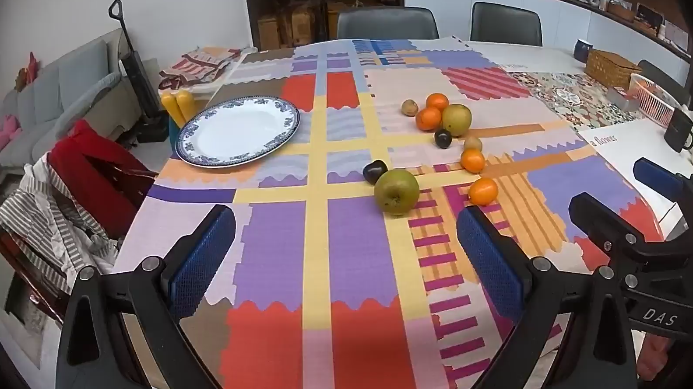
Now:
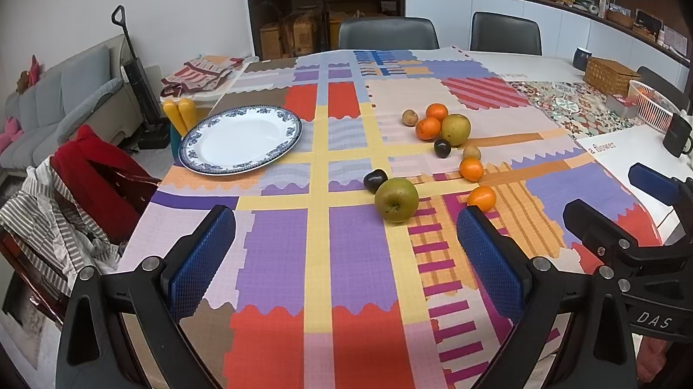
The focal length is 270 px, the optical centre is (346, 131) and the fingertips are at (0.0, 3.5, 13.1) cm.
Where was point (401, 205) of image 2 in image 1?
[401, 197]
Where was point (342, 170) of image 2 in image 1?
[341, 161]
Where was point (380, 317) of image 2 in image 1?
[380, 313]
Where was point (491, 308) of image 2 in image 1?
[492, 305]
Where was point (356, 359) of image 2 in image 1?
[355, 356]
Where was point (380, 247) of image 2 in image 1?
[379, 240]
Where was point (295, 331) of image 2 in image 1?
[293, 328]
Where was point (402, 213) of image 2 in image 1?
[402, 205]
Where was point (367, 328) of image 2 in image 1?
[366, 324]
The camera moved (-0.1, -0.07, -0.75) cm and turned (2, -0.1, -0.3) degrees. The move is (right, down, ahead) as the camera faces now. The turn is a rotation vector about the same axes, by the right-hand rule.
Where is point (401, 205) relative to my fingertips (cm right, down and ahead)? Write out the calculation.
Same point in image 1: (401, 197)
Lens distortion: small
Corrected for the turn = (401, 197) rotated by (-2, 0.1, 0.3) degrees = (402, 207)
Parallax in y = 207 - 205 = 2 px, too small to triangulate
Depth ~ 26.6 cm
Right of the camera ~ 5.7 cm
Down from the camera ~ 7.6 cm
Offset = (right, down, depth) - fingertips = (5.7, 7.6, 26.6) - (0.0, 3.5, 13.1) = (5.7, 4.1, 13.5) cm
Between the fingers? no
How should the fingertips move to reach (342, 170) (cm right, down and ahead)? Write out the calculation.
Same point in image 1: (341, 161)
Lens distortion: small
Corrected for the turn = (341, 161) rotated by (-2, 0.1, 0.3) degrees = (341, 171)
Parallax in x = 341 - 342 = -1 px, too small to triangulate
Depth ~ 36.6 cm
Right of the camera = (x - centre x) * depth / focal length = (342 - 346) * 36.6 / 270 = -0.5 cm
Down from the camera = (y - centre y) * depth / focal length = (170 - 131) * 36.6 / 270 = 5.3 cm
Offset = (right, down, depth) - fingertips = (-0.5, 5.3, 36.6) - (0.0, 3.5, 13.1) = (-0.5, 1.8, 23.5) cm
Between the fingers? no
